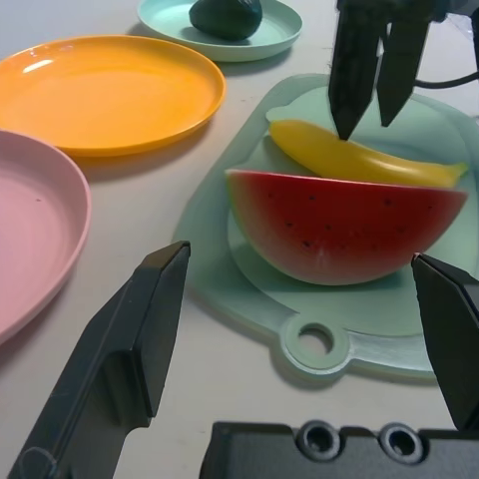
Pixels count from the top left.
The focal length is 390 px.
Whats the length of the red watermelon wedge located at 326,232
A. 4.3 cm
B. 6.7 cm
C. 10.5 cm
C.
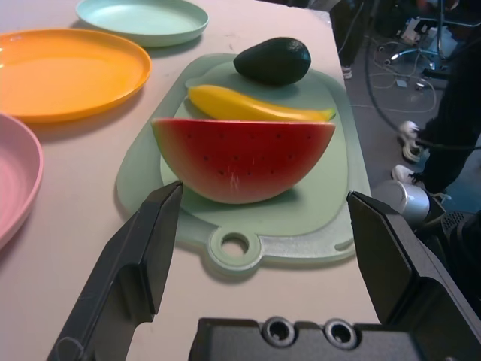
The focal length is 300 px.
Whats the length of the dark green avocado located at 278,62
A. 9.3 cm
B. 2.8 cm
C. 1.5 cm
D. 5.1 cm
A.
